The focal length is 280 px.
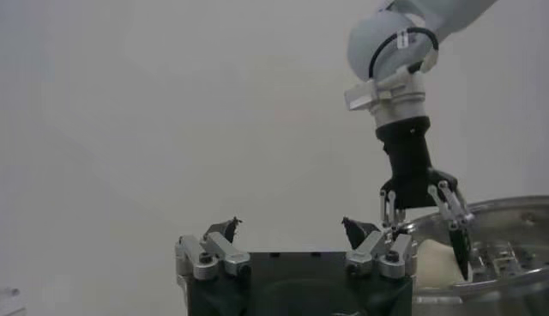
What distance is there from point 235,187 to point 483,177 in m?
0.59

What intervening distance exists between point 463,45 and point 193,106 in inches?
26.33

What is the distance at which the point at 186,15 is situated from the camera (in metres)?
0.58

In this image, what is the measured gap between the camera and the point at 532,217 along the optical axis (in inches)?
16.08

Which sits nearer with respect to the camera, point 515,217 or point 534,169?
point 515,217

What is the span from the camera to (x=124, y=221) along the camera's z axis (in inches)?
21.78

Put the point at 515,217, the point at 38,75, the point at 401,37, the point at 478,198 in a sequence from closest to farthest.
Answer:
the point at 401,37 → the point at 515,217 → the point at 38,75 → the point at 478,198

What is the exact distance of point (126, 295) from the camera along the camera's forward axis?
0.55 m

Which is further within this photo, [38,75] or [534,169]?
[534,169]

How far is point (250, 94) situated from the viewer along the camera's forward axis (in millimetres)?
602

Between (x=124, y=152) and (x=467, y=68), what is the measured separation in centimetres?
81.1

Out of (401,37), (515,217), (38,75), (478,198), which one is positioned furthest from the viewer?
(478,198)

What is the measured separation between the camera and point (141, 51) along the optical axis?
0.56 metres

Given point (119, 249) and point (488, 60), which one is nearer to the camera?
point (119, 249)

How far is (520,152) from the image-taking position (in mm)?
689

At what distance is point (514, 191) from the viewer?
67.8cm

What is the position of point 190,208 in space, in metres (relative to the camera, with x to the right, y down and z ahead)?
(-0.174, 0.100, 0.575)

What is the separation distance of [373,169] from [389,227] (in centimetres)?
29.0

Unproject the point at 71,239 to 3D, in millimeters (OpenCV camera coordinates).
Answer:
(-392, 153, 536)

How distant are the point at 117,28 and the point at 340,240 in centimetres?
63.5

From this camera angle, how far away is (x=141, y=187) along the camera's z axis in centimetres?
56.0

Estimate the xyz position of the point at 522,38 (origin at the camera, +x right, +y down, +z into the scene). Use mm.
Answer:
(637, -311, 722)

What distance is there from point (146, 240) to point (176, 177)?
138 mm
